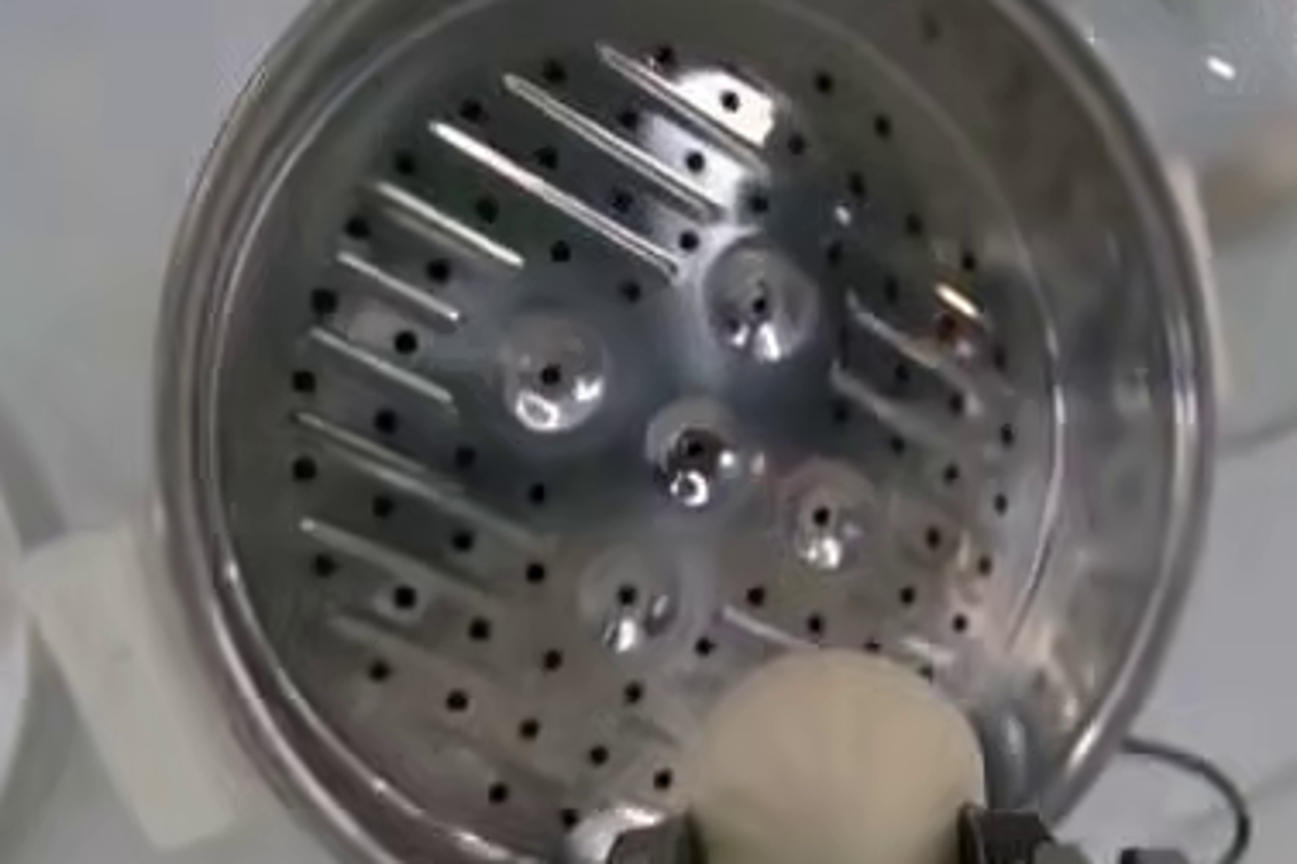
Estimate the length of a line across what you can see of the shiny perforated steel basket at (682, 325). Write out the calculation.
Actual size ≈ 29.3 cm
Edges: (163, 426), (1205, 426)
Apparent size = 1205 - 163 = 1042 px
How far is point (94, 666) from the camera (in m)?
0.27
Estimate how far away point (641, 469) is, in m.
0.36
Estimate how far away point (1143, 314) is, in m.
0.37
